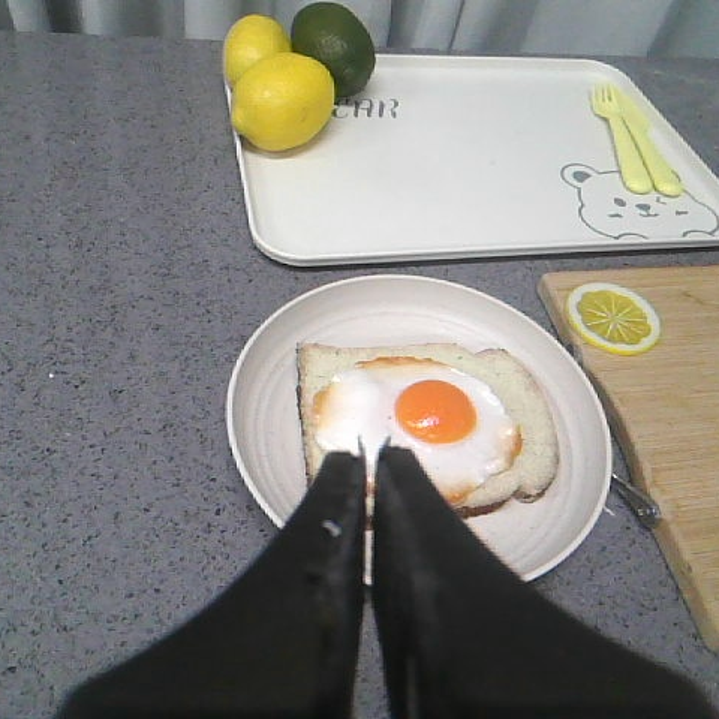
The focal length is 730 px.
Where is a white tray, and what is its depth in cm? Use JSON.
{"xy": [462, 156], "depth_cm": 58.6}
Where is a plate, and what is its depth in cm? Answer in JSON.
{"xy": [369, 310], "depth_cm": 44.2}
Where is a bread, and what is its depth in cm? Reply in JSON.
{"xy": [532, 472], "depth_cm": 37.2}
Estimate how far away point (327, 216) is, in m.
0.511
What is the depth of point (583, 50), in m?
0.784
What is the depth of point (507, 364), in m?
0.415
